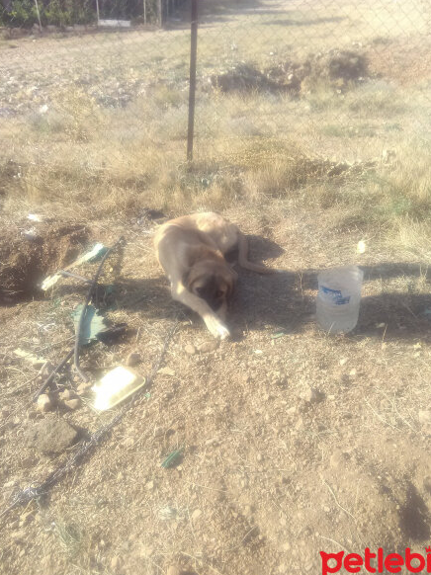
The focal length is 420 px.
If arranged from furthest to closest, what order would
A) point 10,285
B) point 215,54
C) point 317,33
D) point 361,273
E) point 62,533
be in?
1. point 317,33
2. point 215,54
3. point 10,285
4. point 361,273
5. point 62,533

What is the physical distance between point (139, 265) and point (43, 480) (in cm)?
244

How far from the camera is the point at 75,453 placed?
8.06ft

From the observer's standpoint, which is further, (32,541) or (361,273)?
(361,273)

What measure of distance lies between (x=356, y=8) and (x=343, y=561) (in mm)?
20146

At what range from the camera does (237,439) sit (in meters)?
2.50

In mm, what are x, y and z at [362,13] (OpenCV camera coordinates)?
(6357, -11881, 18241)

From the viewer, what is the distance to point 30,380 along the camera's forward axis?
9.72 ft

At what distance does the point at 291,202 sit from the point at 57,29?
1731 centimetres

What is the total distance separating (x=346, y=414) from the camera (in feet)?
8.60

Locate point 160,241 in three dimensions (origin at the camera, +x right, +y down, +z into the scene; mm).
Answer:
(-547, -458, 4209)

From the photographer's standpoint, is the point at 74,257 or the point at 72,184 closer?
the point at 74,257

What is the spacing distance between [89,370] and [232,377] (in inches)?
40.9

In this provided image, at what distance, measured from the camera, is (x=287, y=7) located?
78.6 feet

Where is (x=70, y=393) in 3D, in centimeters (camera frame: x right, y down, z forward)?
(-98, 72, 285)

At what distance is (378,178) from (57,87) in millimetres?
8487

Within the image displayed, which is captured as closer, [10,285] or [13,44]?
[10,285]

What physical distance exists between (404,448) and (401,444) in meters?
0.03

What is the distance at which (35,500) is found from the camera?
2.22 meters

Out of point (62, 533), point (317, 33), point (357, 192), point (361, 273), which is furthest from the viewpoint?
point (317, 33)

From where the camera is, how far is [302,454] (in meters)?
2.39

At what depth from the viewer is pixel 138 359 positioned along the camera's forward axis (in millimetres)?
3133

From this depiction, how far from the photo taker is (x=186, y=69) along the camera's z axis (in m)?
12.2
